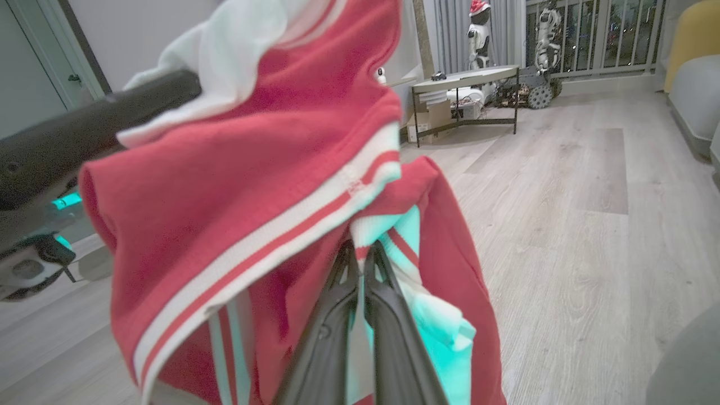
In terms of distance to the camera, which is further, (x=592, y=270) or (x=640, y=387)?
(x=592, y=270)

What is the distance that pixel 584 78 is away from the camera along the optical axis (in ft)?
9.31

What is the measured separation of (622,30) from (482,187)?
2732mm

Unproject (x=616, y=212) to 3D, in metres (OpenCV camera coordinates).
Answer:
(0.943, 0.033, 1.013)

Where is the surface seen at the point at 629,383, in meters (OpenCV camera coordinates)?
(0.524, 0.351, 0.525)

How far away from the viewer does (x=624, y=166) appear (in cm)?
130.6

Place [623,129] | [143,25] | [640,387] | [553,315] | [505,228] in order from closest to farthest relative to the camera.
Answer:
[640,387] < [553,315] < [505,228] < [143,25] < [623,129]

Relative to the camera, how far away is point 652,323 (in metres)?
0.62

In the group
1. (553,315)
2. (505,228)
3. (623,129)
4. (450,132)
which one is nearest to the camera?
(553,315)

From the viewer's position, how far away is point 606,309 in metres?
0.68

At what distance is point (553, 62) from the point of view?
8.294ft

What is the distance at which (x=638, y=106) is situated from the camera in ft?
6.86

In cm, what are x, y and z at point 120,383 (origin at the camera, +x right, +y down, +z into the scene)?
(-69.7, 52.5, 79.5)

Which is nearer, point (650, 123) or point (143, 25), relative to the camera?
point (143, 25)

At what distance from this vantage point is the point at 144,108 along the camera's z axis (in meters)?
0.13

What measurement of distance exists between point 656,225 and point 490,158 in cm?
91.4

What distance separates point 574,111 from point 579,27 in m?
1.17

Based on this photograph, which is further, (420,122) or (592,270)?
(420,122)

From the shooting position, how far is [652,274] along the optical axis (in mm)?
739

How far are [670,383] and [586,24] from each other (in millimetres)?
3639

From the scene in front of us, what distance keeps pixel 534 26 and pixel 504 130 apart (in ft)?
5.30

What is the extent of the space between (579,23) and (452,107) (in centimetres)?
166.0

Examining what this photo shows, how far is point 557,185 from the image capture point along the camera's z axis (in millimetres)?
1271
